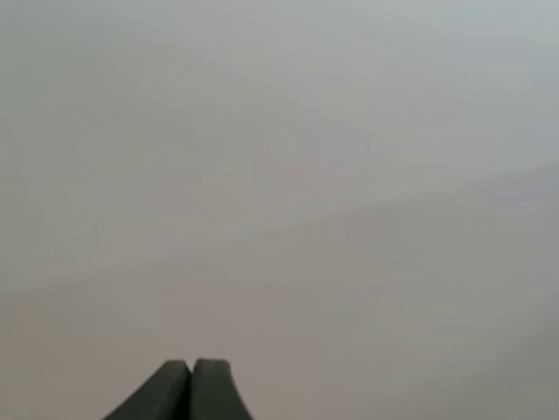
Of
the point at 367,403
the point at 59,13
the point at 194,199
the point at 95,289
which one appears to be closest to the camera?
the point at 59,13

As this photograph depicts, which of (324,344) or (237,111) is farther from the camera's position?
(324,344)

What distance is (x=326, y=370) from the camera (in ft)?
1.887

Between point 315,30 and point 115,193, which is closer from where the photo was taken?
point 315,30

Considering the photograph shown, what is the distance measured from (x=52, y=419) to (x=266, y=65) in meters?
0.478

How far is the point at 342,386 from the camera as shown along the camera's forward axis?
1.921ft

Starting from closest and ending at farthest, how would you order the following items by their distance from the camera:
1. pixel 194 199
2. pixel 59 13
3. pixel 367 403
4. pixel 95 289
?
1. pixel 59 13
2. pixel 194 199
3. pixel 95 289
4. pixel 367 403

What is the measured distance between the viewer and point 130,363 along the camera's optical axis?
0.581m

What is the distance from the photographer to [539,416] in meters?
0.599

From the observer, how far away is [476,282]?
1.704 feet

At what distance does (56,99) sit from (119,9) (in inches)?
3.64

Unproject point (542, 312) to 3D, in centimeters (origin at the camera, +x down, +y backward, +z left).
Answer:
(9.8, -53.4, -25.0)

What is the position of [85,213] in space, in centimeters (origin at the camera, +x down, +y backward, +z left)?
(0.3, -49.8, 17.6)

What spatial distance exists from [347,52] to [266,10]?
0.220 feet

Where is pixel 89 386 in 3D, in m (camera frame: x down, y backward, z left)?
(0.195, -0.600, 0.210)

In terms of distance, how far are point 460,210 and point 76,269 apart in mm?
357

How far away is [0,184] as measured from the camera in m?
0.486

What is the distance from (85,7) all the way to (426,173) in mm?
297

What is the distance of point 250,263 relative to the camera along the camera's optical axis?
51.7 centimetres

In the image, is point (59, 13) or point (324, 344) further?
point (324, 344)

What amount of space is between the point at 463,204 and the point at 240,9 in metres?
0.244

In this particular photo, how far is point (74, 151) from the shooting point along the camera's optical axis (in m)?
0.468

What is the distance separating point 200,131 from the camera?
1.500ft
